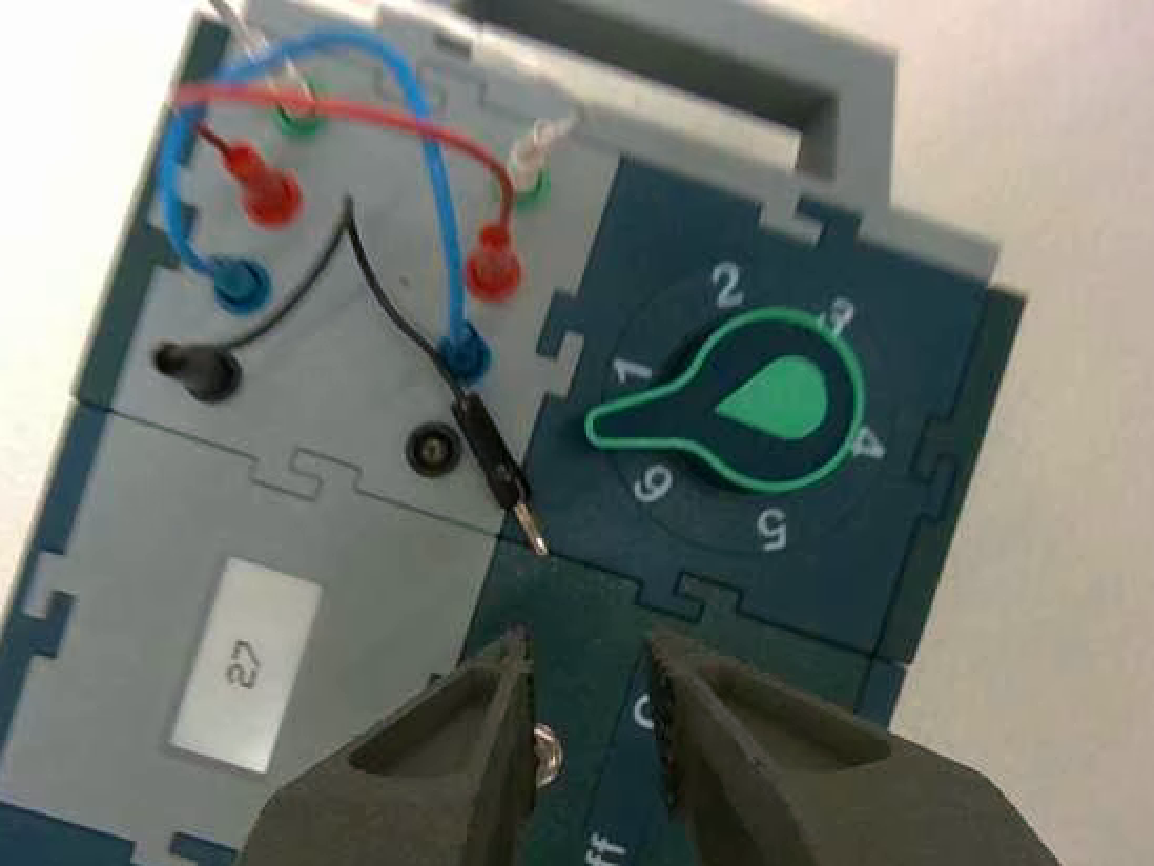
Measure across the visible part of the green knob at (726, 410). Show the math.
Actual size ≈ 3.7 cm
Opposite edges: (710, 467), (755, 309)
Size in pixels = √((755 − 710)² + (467 − 309)²) = 164 px
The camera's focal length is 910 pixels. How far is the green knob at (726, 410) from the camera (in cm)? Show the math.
Distance from the camera = focal length × actual size ÷ size in pixels = 910 × 3.7 ÷ 164 = 20.5 cm
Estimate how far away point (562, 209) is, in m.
0.225
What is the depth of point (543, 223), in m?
0.225
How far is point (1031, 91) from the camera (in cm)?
31.8
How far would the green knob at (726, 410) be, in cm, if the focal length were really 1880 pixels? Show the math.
Distance from the camera = focal length × actual size ÷ size in pixels = 1880 × 3.7 ÷ 164 = 42.4 cm
